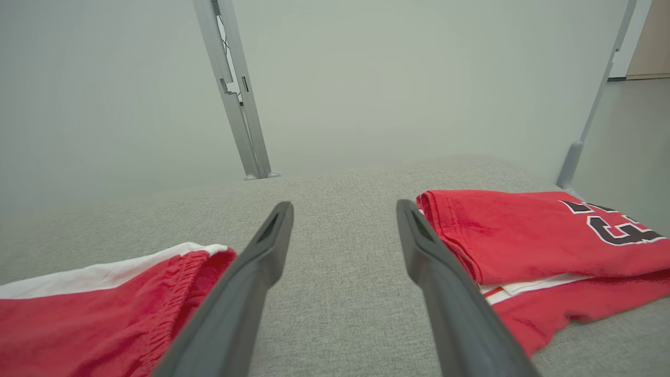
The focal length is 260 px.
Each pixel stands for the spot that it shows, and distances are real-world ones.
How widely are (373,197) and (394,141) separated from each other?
0.428m

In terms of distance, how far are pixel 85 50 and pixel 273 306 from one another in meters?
0.760

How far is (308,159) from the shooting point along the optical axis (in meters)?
0.750

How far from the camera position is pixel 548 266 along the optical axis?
20.5 centimetres

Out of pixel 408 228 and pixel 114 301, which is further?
pixel 114 301

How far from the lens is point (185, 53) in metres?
0.590

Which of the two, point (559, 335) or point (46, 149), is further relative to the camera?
point (46, 149)

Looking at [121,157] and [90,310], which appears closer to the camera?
[90,310]

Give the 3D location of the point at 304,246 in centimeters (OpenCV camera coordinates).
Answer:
(-3.1, 6.3, 27.8)

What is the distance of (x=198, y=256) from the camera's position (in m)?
0.193

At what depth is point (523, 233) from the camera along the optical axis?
248mm

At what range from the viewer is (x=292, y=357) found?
7.31 inches

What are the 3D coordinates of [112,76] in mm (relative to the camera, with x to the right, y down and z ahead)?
(-533, -271, 599)

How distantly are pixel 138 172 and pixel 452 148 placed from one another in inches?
36.09

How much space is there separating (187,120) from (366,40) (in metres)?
0.493

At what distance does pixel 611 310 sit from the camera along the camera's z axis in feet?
0.623

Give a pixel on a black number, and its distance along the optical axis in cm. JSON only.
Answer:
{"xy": [613, 224], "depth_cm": 24.9}

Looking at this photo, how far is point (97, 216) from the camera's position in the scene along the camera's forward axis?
1.244 feet
